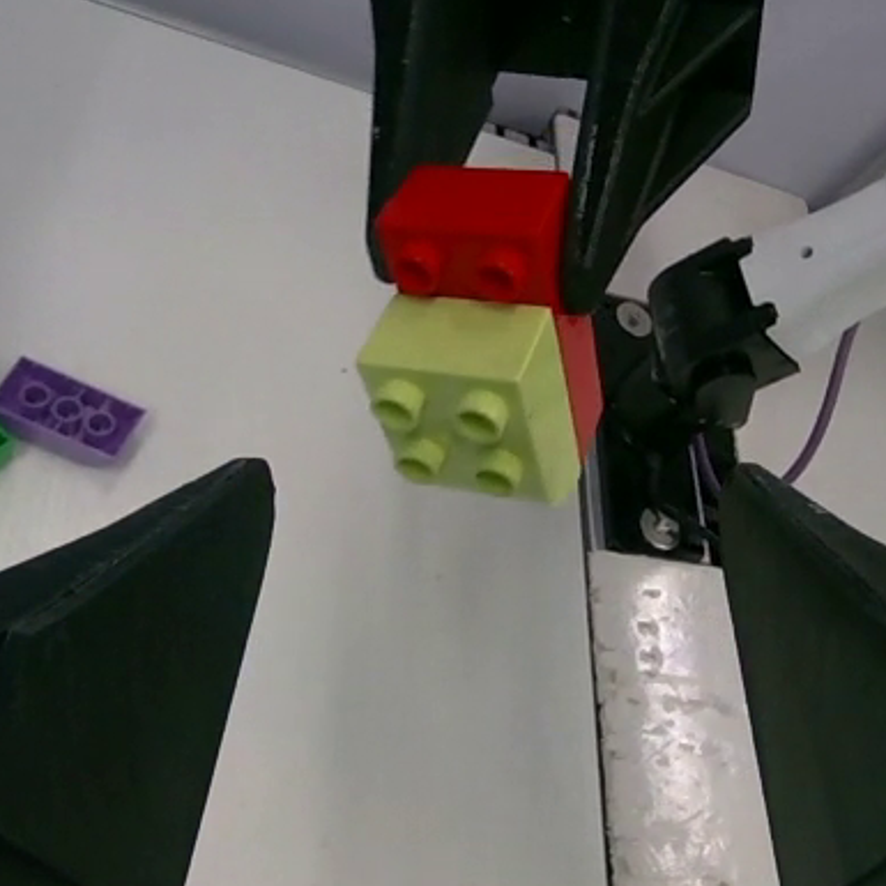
If this photo were turned upside down, which would then appear higher in it: the red lego near 463,231 or the lime brick near 463,376? Answer: the lime brick
If a waterline drawn on the image rose steadily from its bottom edge, which of the lime brick near 463,376 or the red lego near 463,231 would it reach last? Answer: the red lego
